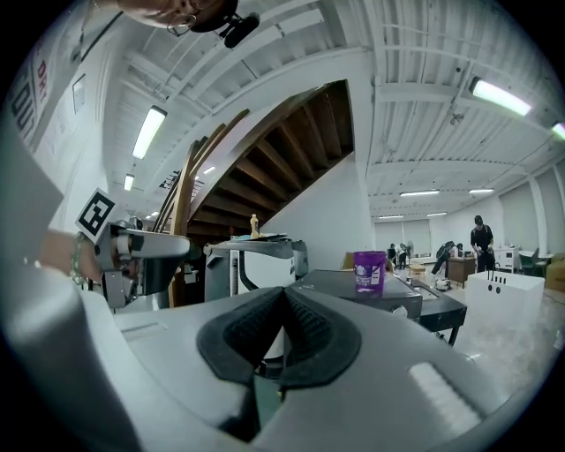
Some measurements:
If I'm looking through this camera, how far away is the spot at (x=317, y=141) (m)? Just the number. 1.42
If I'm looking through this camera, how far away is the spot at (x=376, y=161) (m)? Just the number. 2.18
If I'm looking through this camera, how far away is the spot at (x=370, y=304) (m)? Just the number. 0.41
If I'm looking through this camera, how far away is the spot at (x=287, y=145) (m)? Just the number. 1.31
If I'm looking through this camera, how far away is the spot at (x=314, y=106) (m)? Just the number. 1.08
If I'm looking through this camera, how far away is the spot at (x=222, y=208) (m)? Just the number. 1.55
